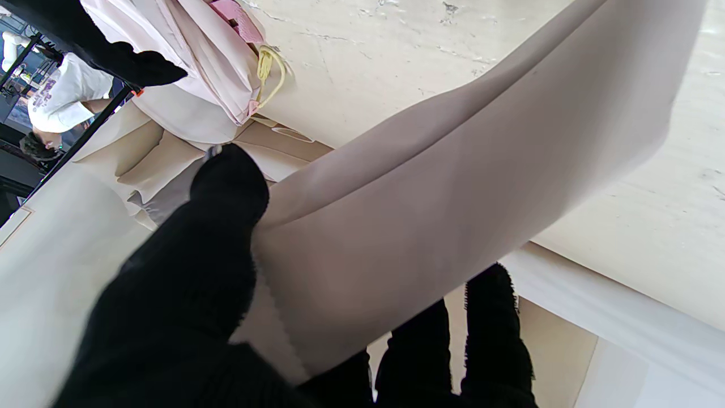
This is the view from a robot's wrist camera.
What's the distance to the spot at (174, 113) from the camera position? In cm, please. I'd estimate 83.8 cm.
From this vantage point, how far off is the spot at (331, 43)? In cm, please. It's roughly 31.4 cm from the lens.
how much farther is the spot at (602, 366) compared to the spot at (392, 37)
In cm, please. Something like 12.2 cm.
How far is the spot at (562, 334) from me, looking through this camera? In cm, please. I'd estimate 39.7 cm.
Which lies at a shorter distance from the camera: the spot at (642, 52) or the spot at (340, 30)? Going with the spot at (642, 52).
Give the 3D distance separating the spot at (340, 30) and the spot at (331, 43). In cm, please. Approximately 3.0 cm.
